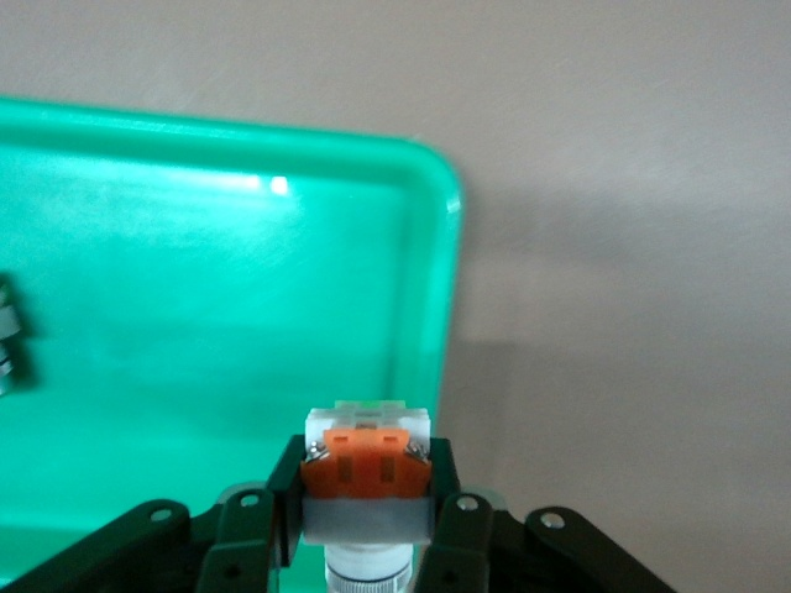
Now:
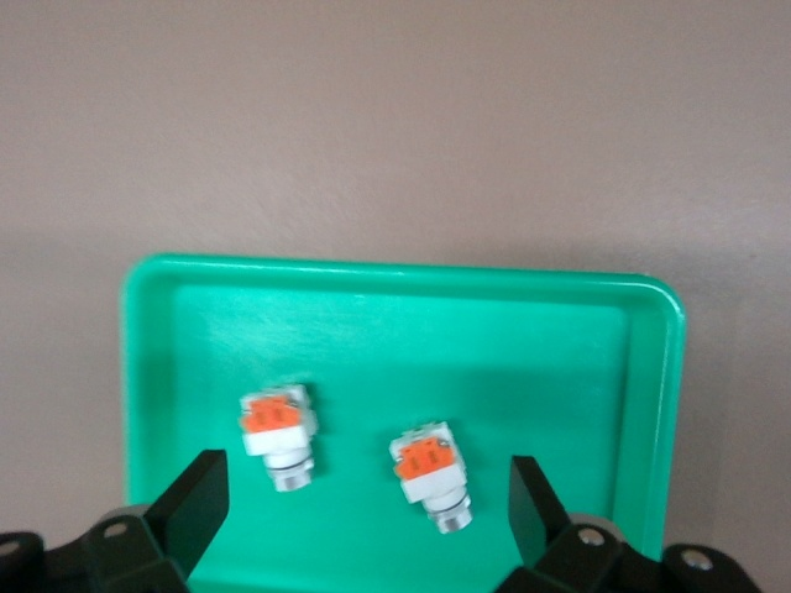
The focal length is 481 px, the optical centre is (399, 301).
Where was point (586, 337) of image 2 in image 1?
[357, 223]
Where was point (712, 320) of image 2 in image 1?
[509, 208]
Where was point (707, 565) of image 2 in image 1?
on the gripper
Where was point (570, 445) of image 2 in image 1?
[340, 355]
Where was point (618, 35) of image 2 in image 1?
out of view
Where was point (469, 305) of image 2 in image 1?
[207, 175]
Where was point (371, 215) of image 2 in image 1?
[63, 38]
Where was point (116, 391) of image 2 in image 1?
out of view
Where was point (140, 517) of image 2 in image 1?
on the gripper
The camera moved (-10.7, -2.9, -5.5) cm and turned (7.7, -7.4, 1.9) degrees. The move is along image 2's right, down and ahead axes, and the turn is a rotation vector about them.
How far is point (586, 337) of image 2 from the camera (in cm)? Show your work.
Match in image 1: (357, 223)
Lens distortion: small
Without the rotation = (357, 223) rotated by (-7.7, 7.4, -1.9) degrees = (418, 289)
Disparity in x = 418 − 586 = -168 px
Pixels from centre = 418 − 399 = 19 px
Depth = (focal length × move right − pixels from centre × move ahead) ÷ disparity = (481 × (-10.7) − 19 × (-5.5)) ÷ (-168) = (-5146.7 − (-104.5)) ÷ (-168) = -5042.2 ÷ (-168) = 30.0 cm
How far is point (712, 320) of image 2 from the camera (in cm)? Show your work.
Match in image 1: (509, 208)
Lens distortion: small
Without the rotation = (509, 208) rotated by (-7.7, 7.4, -1.9) degrees = (572, 267)
Disparity in x = 572 − 712 = -140 px
Pixels from centre = 572 − 399 = 173 px
Depth = (focal length × move right − pixels from centre × move ahead) ÷ disparity = (481 × (-10.7) − 173 × (-5.5)) ÷ (-140) = (-5146.7 − (-951.5)) ÷ (-140) = -4195.2 ÷ (-140) = 30.0 cm
